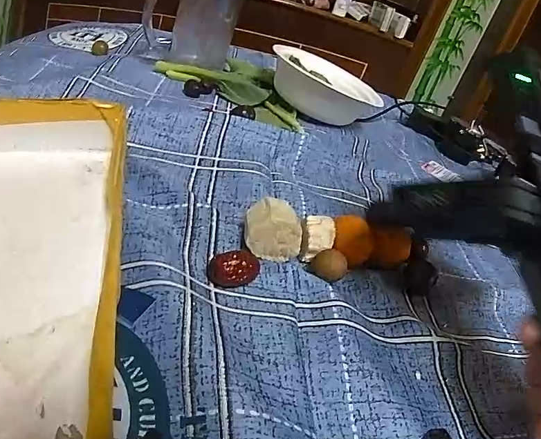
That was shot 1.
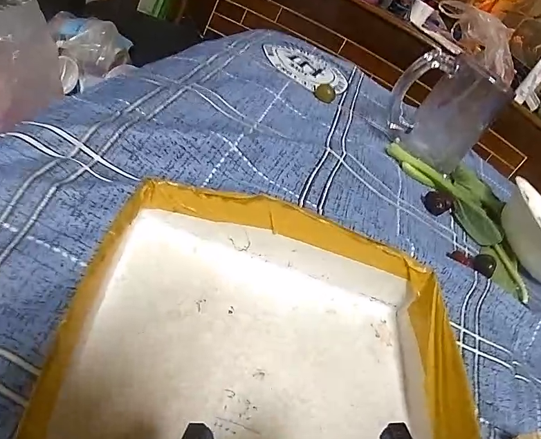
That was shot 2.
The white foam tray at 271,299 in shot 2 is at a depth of 24.2 cm.
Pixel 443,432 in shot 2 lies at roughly 18.7 cm from the camera.
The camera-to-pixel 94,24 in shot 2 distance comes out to 82.1 cm.
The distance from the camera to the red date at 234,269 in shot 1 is 23.1 cm.
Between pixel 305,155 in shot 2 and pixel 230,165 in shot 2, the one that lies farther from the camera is pixel 305,155 in shot 2.
